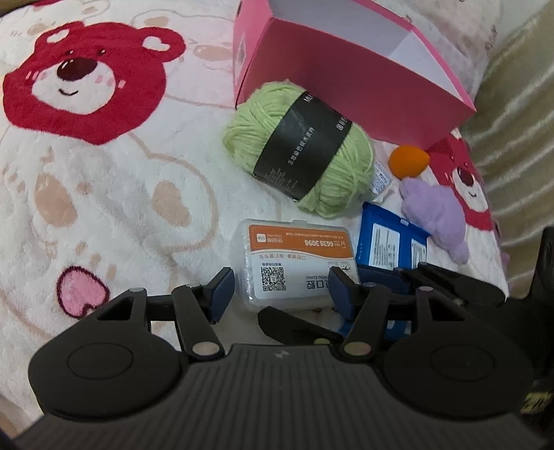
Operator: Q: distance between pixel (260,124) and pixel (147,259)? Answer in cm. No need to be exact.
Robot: 12 cm
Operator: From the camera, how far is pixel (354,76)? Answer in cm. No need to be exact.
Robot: 19 cm
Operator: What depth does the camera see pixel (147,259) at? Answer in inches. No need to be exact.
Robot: 6 in
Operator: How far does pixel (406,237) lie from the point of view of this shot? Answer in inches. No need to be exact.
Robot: 9 in
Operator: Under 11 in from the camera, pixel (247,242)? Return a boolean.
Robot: True
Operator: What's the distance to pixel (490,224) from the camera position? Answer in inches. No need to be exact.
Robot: 13 in
